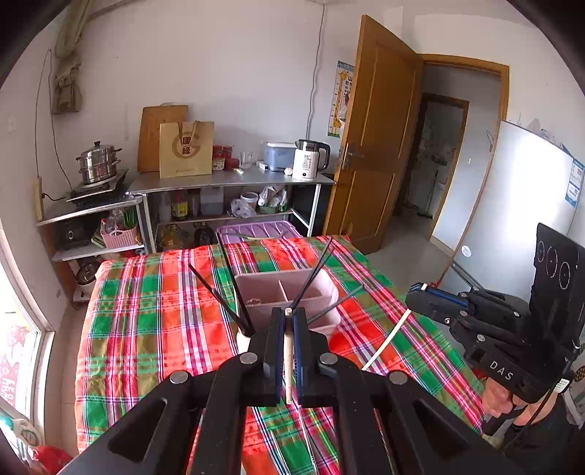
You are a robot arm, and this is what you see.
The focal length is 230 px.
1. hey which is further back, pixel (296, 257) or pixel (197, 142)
Pixel (197, 142).
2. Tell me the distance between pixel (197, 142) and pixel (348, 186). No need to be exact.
Around 0.99 metres.
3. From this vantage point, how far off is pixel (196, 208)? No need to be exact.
Around 1.40 metres.
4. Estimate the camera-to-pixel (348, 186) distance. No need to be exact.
Around 1.44 metres.
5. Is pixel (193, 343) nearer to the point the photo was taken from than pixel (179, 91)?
Yes.
